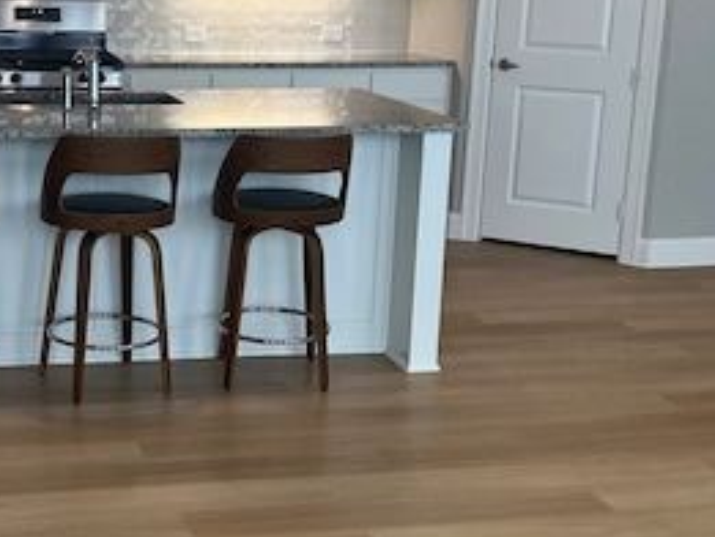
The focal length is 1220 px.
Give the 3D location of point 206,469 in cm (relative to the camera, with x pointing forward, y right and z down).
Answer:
(336, -42, 55)

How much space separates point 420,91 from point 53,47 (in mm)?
1817

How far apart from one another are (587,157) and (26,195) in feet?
9.74

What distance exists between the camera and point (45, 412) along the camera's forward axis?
3.64 m

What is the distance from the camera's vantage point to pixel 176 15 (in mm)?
6207

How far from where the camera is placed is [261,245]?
4221 millimetres

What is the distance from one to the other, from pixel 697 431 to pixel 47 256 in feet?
6.89

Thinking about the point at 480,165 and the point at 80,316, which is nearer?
the point at 80,316

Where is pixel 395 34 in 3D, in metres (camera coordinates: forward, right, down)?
(6.61, 0.19, -1.25)

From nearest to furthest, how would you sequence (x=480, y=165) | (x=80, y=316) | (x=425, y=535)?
(x=425, y=535)
(x=80, y=316)
(x=480, y=165)

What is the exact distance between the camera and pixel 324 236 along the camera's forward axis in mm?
4288

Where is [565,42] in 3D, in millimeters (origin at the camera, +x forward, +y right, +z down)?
(5867, 943, -1049)

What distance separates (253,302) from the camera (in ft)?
14.0

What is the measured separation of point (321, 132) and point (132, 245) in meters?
0.73

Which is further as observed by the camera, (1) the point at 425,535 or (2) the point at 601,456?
(2) the point at 601,456

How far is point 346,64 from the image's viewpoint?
5.87 metres

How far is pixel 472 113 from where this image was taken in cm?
606

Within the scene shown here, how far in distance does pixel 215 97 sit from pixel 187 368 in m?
0.99

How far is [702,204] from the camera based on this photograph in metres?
5.94

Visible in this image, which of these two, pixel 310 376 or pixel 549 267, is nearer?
pixel 310 376

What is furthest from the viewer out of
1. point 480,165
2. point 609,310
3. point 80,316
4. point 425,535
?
point 480,165

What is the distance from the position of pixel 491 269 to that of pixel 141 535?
9.88ft

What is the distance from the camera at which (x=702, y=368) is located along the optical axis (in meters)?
4.52
